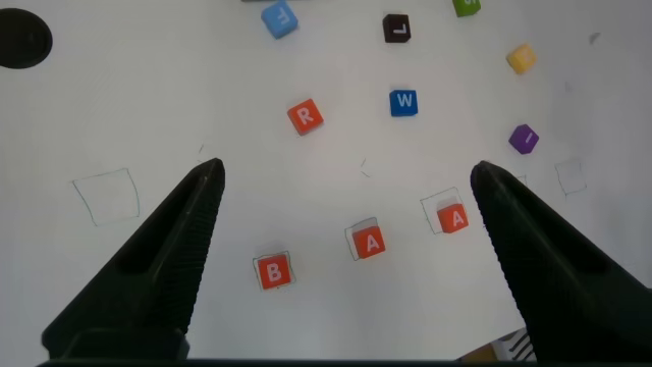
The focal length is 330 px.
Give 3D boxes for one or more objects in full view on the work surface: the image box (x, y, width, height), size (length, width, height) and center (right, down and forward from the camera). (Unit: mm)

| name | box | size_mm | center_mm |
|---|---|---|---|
| blue letter cube | [389, 90, 29, 26] | [32, 31, 17] | [94, -98, 410] |
| black letter cube | [383, 14, 28, 29] | [31, 30, 18] | [86, -192, 414] |
| red letter cube | [437, 204, 32, 29] | [32, 32, 15] | [158, 44, 419] |
| purple letter cube | [509, 124, 30, 30] | [36, 32, 17] | [274, -61, 461] |

